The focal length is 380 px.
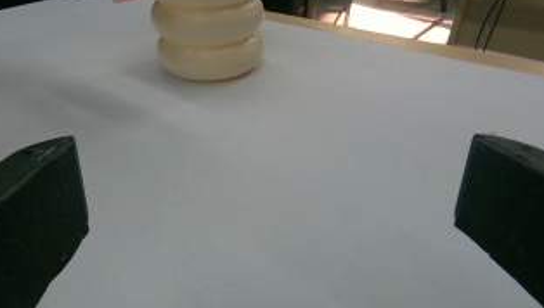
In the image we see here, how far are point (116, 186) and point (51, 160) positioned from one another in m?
0.157

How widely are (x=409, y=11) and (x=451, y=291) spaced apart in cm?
341.9

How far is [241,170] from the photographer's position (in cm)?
23.6

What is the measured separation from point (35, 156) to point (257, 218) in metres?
0.138

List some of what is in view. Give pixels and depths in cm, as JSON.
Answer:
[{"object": "cup", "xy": [210, 14], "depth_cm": 30.6}]

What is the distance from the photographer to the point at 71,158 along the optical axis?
0.081 meters

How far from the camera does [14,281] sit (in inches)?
2.43

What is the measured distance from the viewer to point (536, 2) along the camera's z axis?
1270 mm

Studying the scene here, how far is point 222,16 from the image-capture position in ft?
1.016

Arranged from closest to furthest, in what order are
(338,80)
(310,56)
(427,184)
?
(427,184)
(338,80)
(310,56)

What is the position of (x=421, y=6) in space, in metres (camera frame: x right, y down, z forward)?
(1.272, -1.265, 3.308)

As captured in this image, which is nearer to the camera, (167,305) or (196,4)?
(167,305)

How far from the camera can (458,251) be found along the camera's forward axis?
0.187 metres

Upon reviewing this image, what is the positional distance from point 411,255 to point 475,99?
0.622 ft

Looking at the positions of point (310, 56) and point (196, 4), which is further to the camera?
point (310, 56)

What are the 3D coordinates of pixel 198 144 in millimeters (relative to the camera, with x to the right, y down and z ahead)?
(-51, -7, 259)

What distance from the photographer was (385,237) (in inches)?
7.62

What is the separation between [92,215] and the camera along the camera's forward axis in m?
0.201
